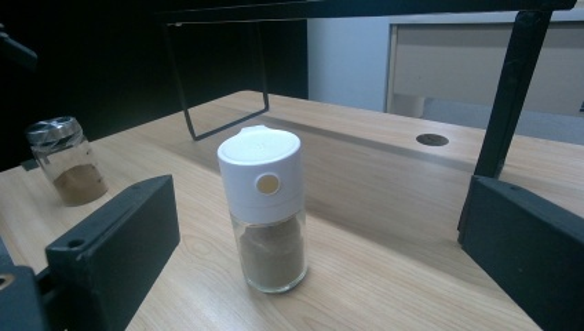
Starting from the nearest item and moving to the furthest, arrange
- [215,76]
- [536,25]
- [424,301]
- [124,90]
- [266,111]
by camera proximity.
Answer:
[536,25] < [424,301] < [266,111] < [124,90] < [215,76]

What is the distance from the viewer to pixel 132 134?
769 millimetres

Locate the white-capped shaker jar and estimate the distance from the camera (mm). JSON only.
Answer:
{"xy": [266, 207], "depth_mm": 261}

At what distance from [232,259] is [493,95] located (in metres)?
1.68

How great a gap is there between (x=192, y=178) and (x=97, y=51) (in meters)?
0.68

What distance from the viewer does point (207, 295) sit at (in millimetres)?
316

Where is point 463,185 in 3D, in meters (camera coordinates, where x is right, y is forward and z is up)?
(0.270, 0.470, -0.032)

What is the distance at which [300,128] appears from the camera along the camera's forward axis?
2.391 feet

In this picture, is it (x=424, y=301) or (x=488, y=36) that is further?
(x=488, y=36)

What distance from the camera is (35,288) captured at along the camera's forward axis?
5.2 centimetres

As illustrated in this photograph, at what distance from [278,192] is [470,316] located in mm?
211

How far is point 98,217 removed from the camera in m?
0.07

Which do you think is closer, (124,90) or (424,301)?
(424,301)

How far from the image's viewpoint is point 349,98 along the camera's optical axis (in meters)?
2.03

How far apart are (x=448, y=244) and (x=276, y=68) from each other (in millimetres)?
1464

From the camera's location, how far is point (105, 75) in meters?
0.95

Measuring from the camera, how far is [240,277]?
1.100 feet

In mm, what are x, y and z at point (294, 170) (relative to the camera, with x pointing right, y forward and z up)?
(2, 261, -4)
